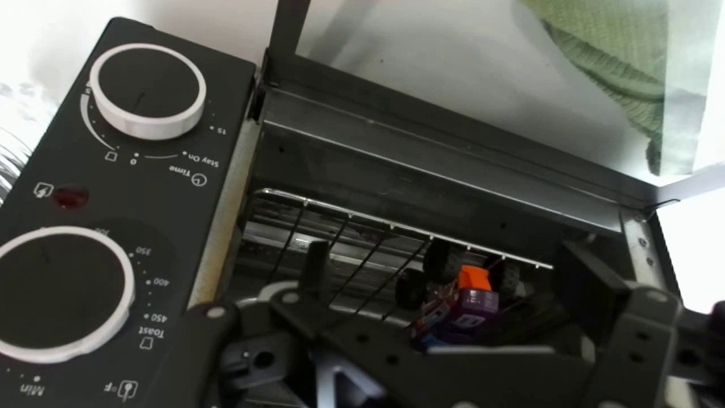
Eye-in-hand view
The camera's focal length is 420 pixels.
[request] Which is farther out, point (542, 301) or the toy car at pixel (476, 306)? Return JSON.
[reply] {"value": "point (542, 301)"}
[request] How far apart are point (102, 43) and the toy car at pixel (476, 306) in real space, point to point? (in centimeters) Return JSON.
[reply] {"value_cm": 22.6}
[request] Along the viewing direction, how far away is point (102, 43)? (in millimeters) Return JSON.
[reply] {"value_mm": 192}
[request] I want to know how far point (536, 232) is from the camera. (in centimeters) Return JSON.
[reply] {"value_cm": 32.6}
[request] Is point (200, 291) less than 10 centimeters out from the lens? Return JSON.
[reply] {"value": false}
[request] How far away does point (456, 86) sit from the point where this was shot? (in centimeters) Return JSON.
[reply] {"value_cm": 21.2}
